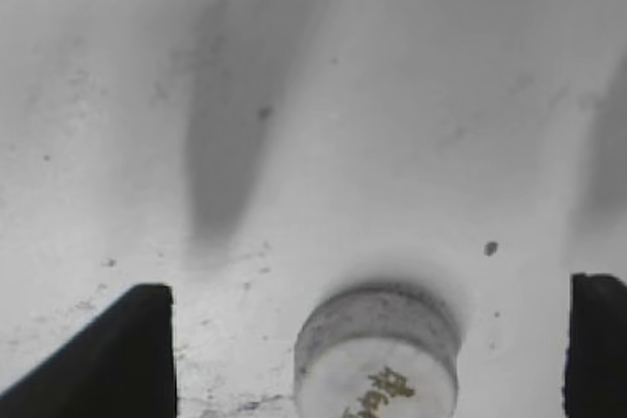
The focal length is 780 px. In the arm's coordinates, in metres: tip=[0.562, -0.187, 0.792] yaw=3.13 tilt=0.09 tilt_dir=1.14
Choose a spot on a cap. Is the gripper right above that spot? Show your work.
Cap: at (377, 371)
Where the gripper would land: (378, 285)
Offset right in the picture ~ 0.000 m
Offset up in the picture ~ -0.011 m
Picture right, in the arm's axes = (cos(yaw), sin(yaw)) = (cos(3.13), sin(3.13)) = (-1.000, 0.012)
Picture up, in the arm's axes = (-sin(yaw), cos(yaw)) = (-0.012, -1.000)
Move = offset right * picture right + offset up * picture up = 0.000 * (-1.000, 0.012) + (-0.011) * (-0.012, -1.000) = (0.000, 0.011) m
Target = tip + move = (0.562, -0.187) + (0.000, 0.011) = (0.562, -0.176) m
Distance to move = sqrt(0.000**2 + 0.011**2) = 0.011 m
Lined up (within 0.02 m)? 0.011 < 0.02, so yes
